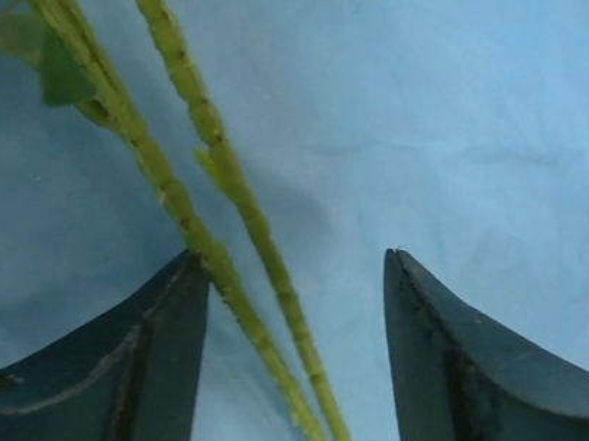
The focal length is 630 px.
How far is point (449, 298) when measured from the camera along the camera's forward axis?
111mm

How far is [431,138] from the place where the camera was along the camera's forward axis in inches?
7.41

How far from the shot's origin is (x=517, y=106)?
0.674 ft

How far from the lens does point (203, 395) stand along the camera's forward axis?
0.526 feet

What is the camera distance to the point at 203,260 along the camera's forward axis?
5.53 inches

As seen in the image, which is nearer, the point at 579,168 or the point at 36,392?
the point at 36,392

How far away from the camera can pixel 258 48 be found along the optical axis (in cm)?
15.5

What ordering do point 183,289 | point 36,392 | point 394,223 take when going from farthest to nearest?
point 394,223, point 183,289, point 36,392

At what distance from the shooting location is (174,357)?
10.8cm

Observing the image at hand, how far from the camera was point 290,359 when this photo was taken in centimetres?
17.2

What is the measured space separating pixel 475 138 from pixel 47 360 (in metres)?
0.152

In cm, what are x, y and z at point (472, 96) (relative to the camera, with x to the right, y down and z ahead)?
(5.6, -3.9, 19.5)

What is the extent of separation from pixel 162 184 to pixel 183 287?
0.123 feet

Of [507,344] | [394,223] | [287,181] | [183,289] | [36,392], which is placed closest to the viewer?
[36,392]

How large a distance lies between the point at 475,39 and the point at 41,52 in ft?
0.421

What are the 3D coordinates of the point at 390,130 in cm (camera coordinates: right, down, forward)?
(2.8, -2.6, 18.0)

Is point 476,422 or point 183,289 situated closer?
point 476,422

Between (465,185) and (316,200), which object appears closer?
(316,200)

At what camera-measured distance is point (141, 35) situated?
140 millimetres

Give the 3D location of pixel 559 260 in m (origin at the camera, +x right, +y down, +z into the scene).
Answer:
(0.095, 0.014, 0.224)

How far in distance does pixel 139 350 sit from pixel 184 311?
2.9 centimetres

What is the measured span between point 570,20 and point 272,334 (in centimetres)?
15.0

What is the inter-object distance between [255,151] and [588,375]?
0.100 m
